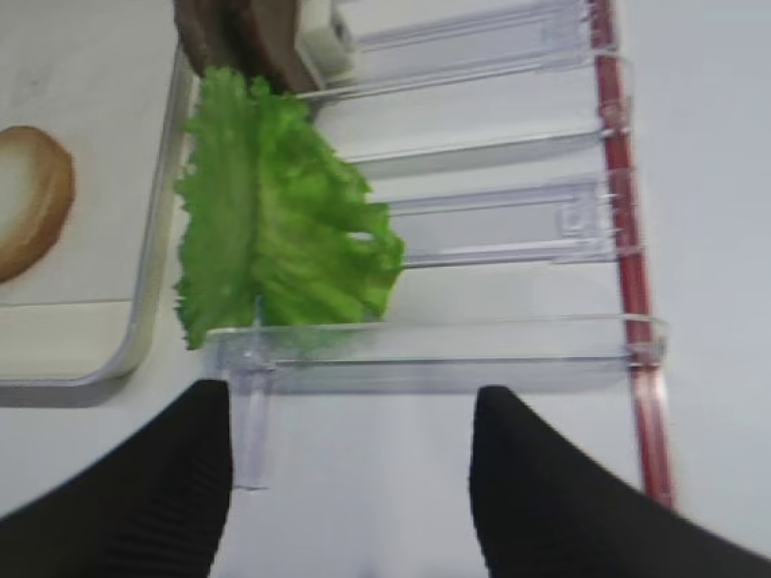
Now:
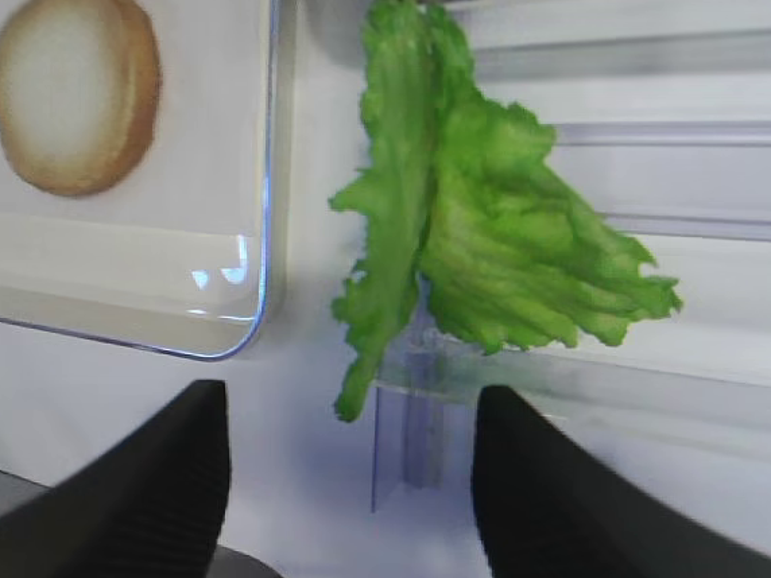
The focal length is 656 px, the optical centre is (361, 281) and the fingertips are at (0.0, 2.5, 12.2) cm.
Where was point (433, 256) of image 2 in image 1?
[259, 254]
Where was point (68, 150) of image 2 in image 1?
out of view
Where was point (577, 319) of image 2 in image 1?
[358, 295]
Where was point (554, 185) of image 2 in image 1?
[314, 141]
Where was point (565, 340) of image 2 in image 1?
[354, 319]
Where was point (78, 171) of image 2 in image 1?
out of view
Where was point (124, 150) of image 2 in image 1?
[34, 239]
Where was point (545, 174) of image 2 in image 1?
[309, 135]
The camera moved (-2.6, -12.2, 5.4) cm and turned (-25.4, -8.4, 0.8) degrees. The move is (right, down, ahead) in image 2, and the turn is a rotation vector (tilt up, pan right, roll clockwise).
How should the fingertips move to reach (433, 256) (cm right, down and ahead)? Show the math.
Match in image 1: (259, 254)
Lens distortion: small
Corrected for the turn = (259, 254) rotated by (25.4, 8.4, -0.8) degrees = (348, -61)
Shift in y = -61 - 256 = -317 px
Pixels from centre = -61 - 281 = -342 px
Depth = (focal length * move down - pixels from centre * move ahead) / shift = (656 * (-12.2) - (-342) * 5.4) / (-317) = (-8003.2 - (-1846.8)) / (-317) = -6156.4 / (-317) = 19.4 cm
Right of the camera = (x - centre x) * depth / focal length = (433 - 361) * 19.4 / 656 = 2.1 cm
Down from the camera = (y - centre y) * depth / focal length = (256 - 281) * 19.4 / 656 = -0.7 cm
Offset = (right, down, depth) - fingertips = (2.1, -0.7, 19.4) - (0.0, 2.5, 12.2) = (2.1, -3.2, 7.2) cm
Between the fingers? no
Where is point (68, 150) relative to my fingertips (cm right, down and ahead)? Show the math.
Match in image 1: out of view, so can't triangulate
Depth by eye ≈ 29.6 cm
Right of the camera = (x - centre x) * depth / focal length = (68 - 361) * 29.6 / 656 = -13.2 cm
Down from the camera = (y - centre y) * depth / focal length = (150 - 281) * 29.6 / 656 = -5.9 cm
Offset = (right, down, depth) - fingertips = (-13.2, -5.9, 29.6) - (0.0, 2.5, 12.2) = (-13.2, -8.4, 17.4) cm
Between the fingers? no
